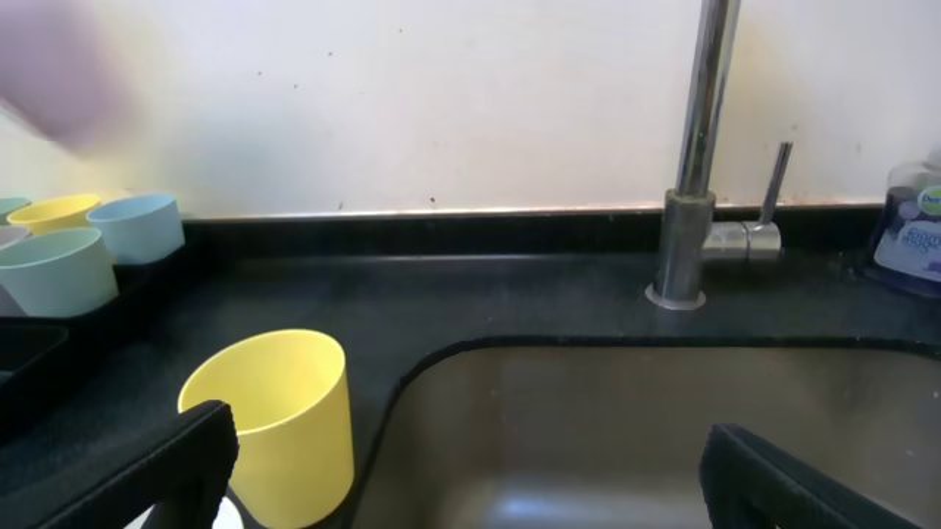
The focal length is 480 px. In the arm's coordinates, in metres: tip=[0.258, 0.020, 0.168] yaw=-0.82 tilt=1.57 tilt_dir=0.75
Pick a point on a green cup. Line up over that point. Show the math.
Green cup: pixel (59, 272)
Where the gripper would land: below the picture
Gap right in the picture ≈ -0.334 m
Gap up in the picture ≈ 0.254 m
Picture right, in the arm's axes = (cos(yaw), sin(yaw)) = (cos(-0.82), sin(-0.82)) = (0.682, -0.731)
Picture up, in the arm's axes = (-sin(yaw), cos(yaw)) = (0.731, 0.682)
Move = gap right × picture right + gap up × picture up = -0.334 × (0.682, -0.731) + 0.254 × (0.731, 0.682) = (-0.042, 0.417) m
Target = tip + move = (0.258, 0.020) + (-0.042, 0.417) = (0.216, 0.437) m
Distance to move = √((-0.042)² + 0.417²) = 0.419 m
Lined up already (within 0.02 m)? 0.419 ≥ 0.02, so no
